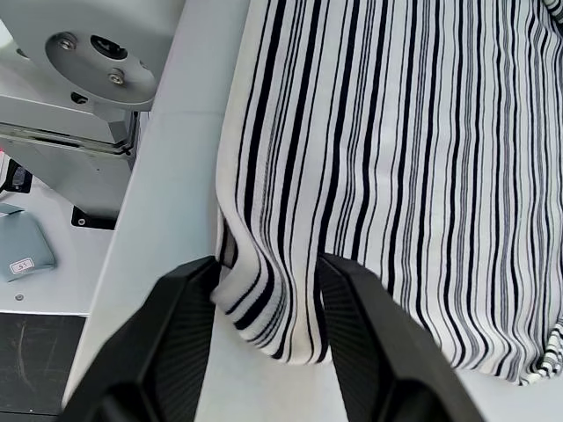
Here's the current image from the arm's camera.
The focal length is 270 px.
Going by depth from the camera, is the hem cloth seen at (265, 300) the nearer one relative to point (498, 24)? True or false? true
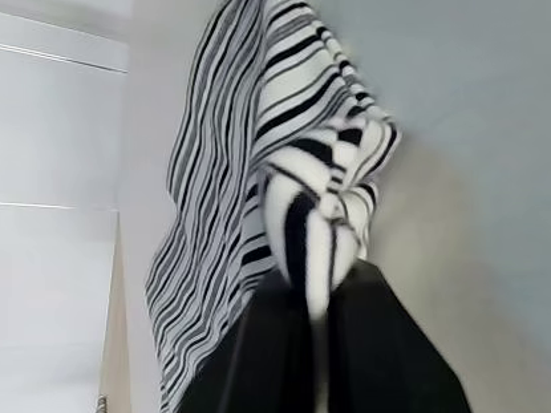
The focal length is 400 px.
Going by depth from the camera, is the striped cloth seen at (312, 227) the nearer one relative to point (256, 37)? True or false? true
